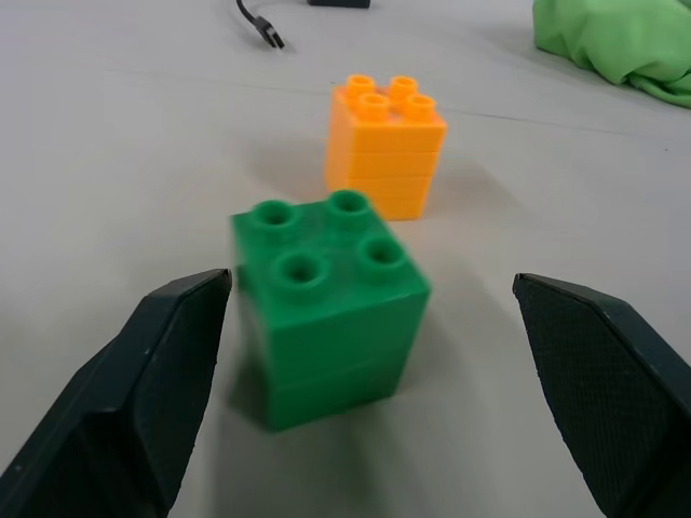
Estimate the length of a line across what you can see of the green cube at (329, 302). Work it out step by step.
True size ≈ 5.3 cm
Endpoints: (328, 415), (331, 193)
Apparent size = sqrt((331 - 328)^2 + (415 - 193)^2) = 222 px
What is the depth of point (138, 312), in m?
0.071
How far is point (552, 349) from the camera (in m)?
0.085
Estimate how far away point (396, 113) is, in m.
0.151
